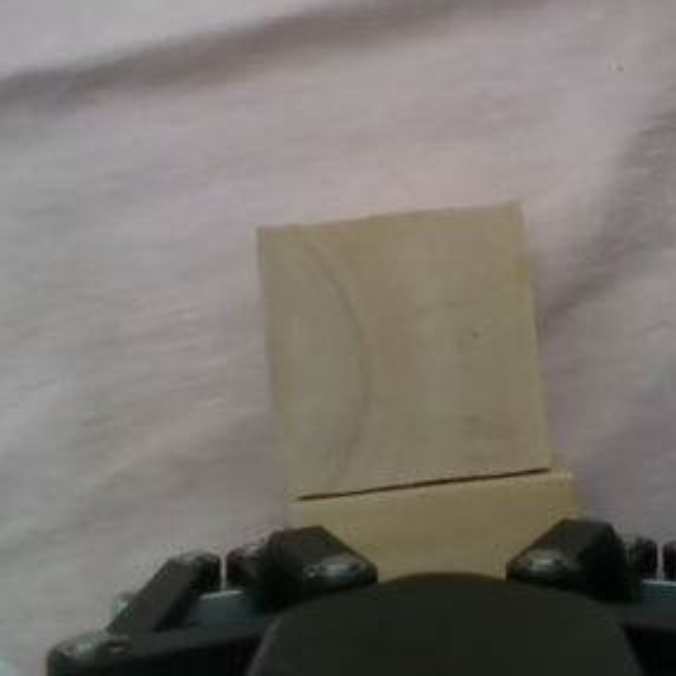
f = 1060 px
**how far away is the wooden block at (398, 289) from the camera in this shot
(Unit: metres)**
about 0.234 metres

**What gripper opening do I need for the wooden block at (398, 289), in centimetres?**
about 5.8 centimetres

